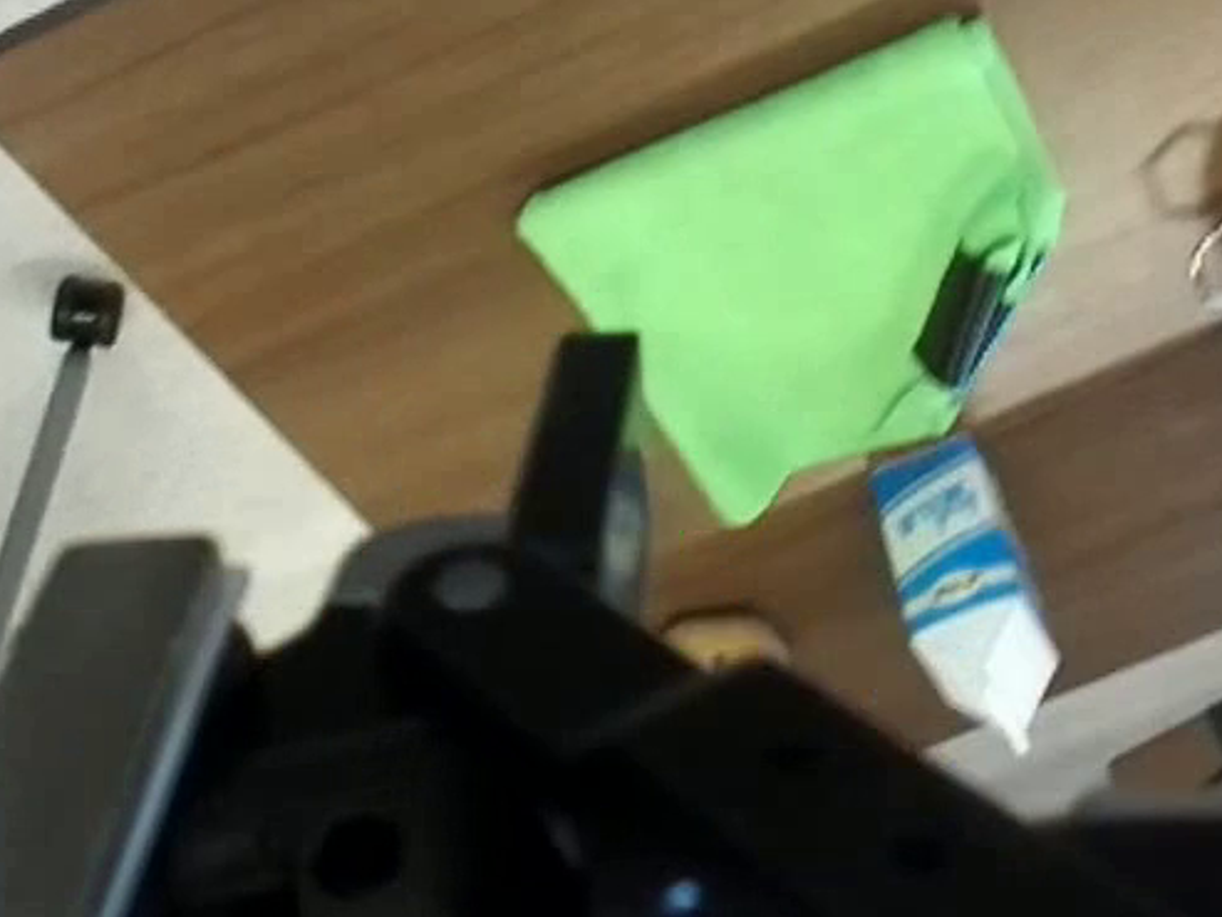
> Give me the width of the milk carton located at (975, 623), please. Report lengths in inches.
1.7 in.
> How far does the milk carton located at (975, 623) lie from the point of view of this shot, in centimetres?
58.7 cm.
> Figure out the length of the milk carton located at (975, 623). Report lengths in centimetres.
10.9 cm.
